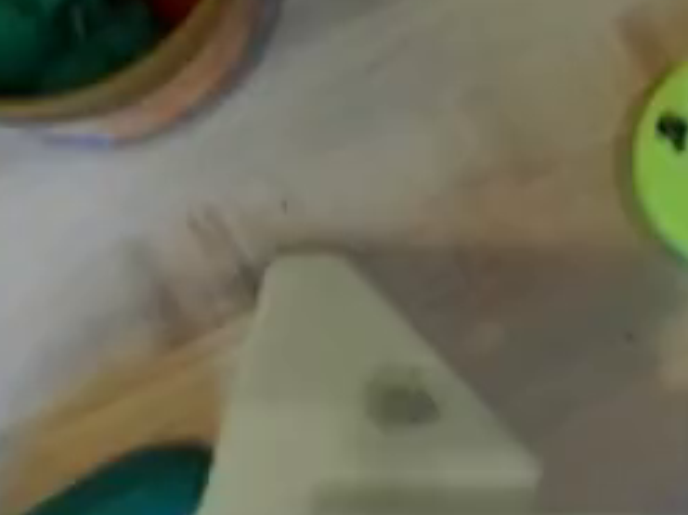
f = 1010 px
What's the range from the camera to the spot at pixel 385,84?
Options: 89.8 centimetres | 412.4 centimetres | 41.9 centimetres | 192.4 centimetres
41.9 centimetres
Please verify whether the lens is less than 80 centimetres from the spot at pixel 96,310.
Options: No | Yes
Yes
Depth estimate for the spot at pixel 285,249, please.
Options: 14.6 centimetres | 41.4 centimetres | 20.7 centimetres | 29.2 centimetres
41.4 centimetres
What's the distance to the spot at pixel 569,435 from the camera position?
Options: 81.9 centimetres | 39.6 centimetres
39.6 centimetres
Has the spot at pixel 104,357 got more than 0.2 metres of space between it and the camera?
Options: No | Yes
Yes
